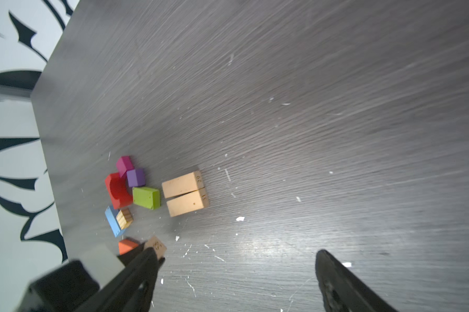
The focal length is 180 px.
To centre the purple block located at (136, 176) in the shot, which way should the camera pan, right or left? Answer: Left
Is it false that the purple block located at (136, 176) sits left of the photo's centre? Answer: No
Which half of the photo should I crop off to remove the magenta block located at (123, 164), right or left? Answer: Left
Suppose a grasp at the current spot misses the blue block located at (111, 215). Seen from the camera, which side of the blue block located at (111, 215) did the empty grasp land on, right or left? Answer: Right
